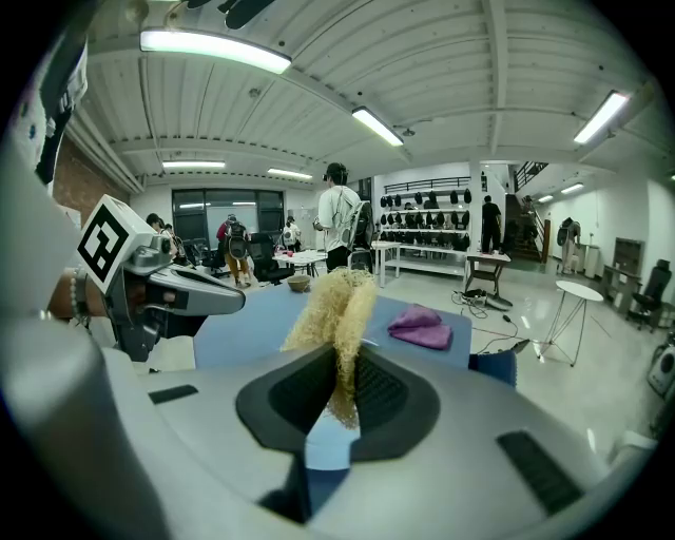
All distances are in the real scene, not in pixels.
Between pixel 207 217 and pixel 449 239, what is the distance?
6.08 meters

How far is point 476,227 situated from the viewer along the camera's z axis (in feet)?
7.89

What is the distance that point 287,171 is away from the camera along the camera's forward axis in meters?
3.34

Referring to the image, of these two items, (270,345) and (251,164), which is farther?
(251,164)

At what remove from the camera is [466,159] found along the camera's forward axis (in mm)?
2470

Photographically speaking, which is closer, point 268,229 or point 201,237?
point 201,237

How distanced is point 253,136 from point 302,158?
4.313ft

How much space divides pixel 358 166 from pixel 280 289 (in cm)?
440.7

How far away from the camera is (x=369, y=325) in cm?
42.5

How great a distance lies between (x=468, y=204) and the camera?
2.38 metres

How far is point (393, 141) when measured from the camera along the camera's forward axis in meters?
2.12

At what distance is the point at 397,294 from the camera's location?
7.860ft

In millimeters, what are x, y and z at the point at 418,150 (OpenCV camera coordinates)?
(1685, -2565, 2930)

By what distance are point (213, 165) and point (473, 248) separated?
513.5 centimetres

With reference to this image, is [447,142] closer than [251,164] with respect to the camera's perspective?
Yes

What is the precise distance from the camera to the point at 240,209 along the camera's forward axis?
4.28 meters

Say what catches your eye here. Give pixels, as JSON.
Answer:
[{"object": "sponge", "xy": [335, 307]}]

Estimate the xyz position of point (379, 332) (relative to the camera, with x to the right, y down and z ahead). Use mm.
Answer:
(93, 179, 389)
